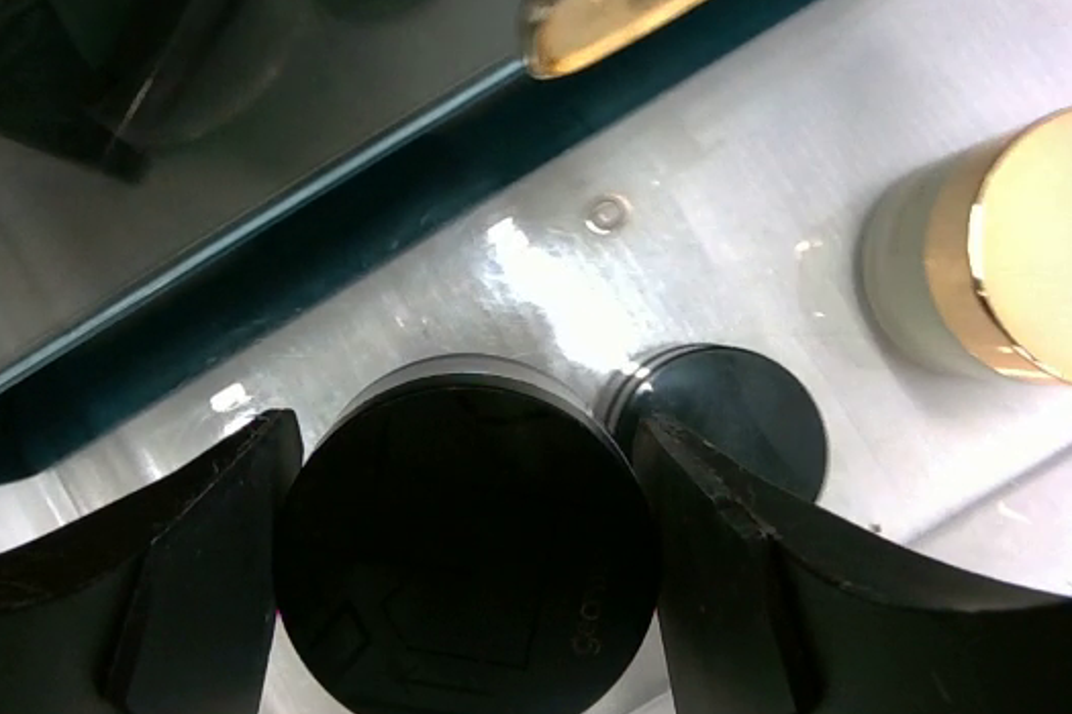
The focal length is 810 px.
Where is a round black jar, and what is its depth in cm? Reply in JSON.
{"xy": [462, 576], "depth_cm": 11.3}
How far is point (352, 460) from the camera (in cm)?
11.4
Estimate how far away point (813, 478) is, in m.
0.165
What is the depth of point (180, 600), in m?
0.089
